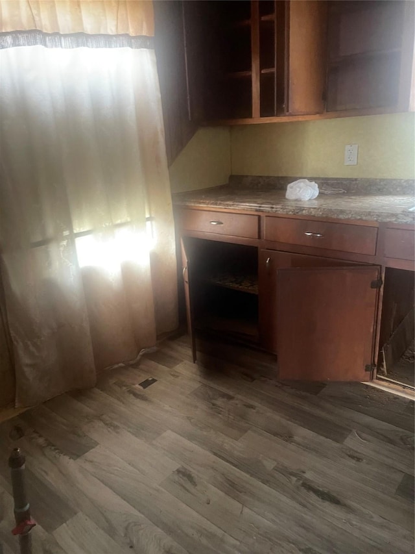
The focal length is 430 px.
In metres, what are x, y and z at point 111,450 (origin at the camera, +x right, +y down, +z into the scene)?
(-0.41, 0.74, 1.85)

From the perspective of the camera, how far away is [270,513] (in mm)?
1508

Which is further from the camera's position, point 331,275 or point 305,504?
point 331,275

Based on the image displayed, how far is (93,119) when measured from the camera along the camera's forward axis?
6.93 feet

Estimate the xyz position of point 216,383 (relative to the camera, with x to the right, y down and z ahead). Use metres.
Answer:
(0.05, 0.56, 2.29)

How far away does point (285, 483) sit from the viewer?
64.2 inches

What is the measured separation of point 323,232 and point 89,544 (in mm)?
1588

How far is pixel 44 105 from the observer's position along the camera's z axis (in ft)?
6.30

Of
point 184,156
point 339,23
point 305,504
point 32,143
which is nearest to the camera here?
point 305,504

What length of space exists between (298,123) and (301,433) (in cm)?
181

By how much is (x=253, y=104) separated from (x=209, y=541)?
2107 millimetres

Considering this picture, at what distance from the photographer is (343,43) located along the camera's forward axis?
2314 mm

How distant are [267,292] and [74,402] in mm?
1163

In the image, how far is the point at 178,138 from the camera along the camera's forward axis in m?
2.67

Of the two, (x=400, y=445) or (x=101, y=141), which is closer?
(x=400, y=445)

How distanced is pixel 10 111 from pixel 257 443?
1.76 meters

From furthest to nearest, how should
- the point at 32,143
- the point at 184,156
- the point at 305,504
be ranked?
1. the point at 184,156
2. the point at 32,143
3. the point at 305,504

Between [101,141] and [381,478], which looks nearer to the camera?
[381,478]

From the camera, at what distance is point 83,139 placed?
6.89 ft

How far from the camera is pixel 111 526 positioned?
1.49 m

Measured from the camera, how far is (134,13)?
2.12 meters

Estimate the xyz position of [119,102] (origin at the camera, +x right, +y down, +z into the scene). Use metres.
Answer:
(-0.45, -0.89, 2.20)

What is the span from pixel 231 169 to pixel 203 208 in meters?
0.71
